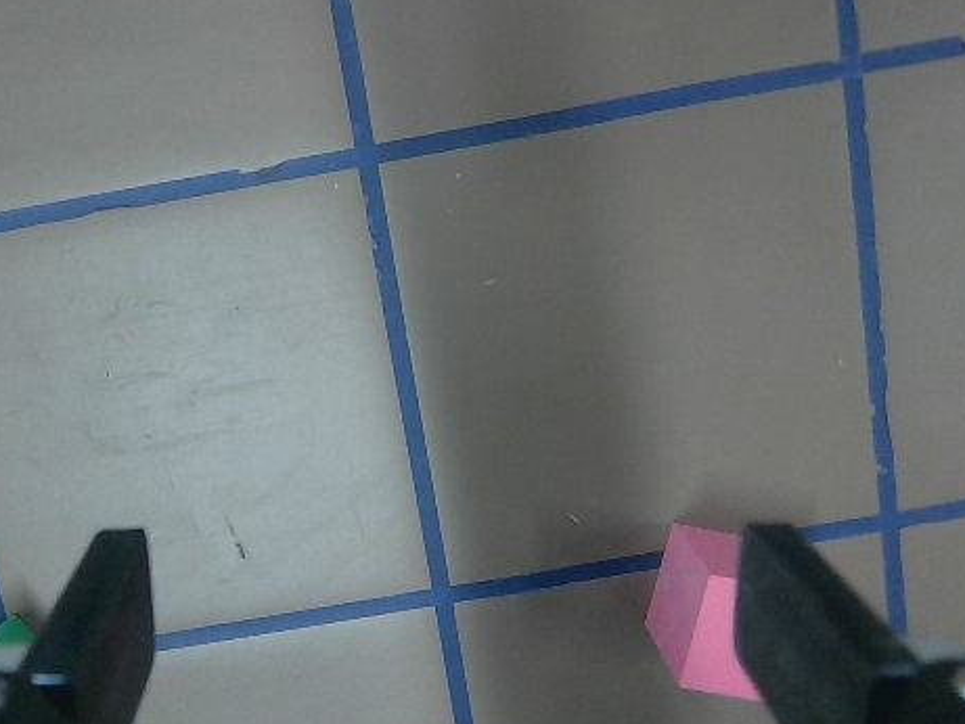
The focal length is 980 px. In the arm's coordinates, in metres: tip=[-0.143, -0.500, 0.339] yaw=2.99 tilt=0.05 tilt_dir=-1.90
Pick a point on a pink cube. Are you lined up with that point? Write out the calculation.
Pink cube: at (693, 603)
Where the gripper would land: (405, 277)
Gap right in the picture ≈ 0.133 m
Gap up in the picture ≈ -0.151 m
Picture right, in the arm's axes = (cos(yaw), sin(yaw)) = (cos(2.99), sin(2.99)) = (-0.989, 0.151)
Picture up, in the arm's axes = (-sin(yaw), cos(yaw)) = (-0.151, -0.989)
Move = gap right × picture right + gap up × picture up = 0.133 × (-0.989, 0.151) + (-0.151) × (-0.151, -0.989) = (-0.109, 0.169) m
Goal = tip + move = (-0.143, -0.500) + (-0.109, 0.169) = (-0.252, -0.331) m
Length of the move = √((-0.109)² + 0.169²) = 0.201 m
Lined up (within 0.02 m)? 0.201 ≥ 0.02, so no
